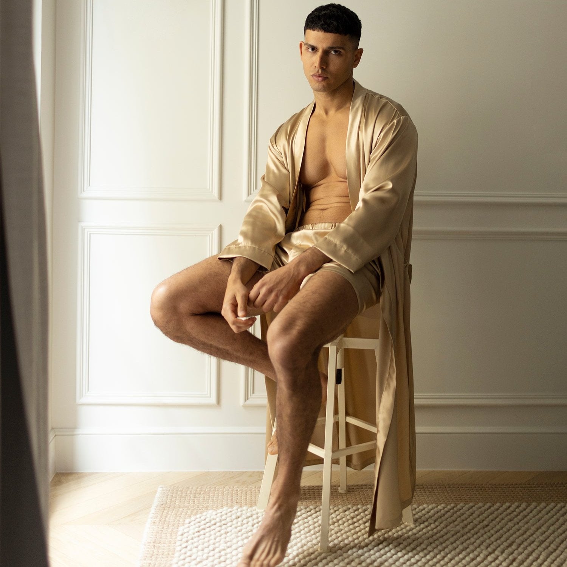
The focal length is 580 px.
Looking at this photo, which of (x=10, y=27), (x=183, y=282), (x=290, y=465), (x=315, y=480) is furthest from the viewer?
(x=315, y=480)

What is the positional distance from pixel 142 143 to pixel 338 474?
147cm

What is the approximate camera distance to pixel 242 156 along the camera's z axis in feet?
7.41

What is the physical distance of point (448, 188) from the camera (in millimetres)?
2283

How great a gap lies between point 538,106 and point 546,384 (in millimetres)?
1100

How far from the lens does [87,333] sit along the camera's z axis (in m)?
2.24

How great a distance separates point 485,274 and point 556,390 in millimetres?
551

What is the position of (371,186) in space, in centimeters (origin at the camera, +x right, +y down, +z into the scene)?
(25, -28, 167)

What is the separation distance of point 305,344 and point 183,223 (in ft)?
3.29

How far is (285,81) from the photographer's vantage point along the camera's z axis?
2.24m

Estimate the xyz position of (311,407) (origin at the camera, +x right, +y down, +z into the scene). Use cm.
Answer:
(7, 31, 146)

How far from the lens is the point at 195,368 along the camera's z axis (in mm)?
2273

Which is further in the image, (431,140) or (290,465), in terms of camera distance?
(431,140)

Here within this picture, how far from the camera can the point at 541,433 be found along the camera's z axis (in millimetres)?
2316

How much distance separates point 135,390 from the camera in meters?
2.26

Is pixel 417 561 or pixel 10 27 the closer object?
pixel 10 27

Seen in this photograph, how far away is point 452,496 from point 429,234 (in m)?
0.96

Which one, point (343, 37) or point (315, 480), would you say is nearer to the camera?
point (343, 37)

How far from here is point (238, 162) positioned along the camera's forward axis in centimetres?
226

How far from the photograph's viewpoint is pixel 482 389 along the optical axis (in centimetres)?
232

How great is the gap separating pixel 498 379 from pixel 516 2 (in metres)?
1.48

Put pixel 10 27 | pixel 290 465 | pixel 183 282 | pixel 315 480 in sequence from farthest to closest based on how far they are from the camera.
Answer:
pixel 315 480 > pixel 183 282 > pixel 290 465 > pixel 10 27

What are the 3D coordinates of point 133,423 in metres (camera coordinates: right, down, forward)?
(-0.58, 0.54, 2.26)
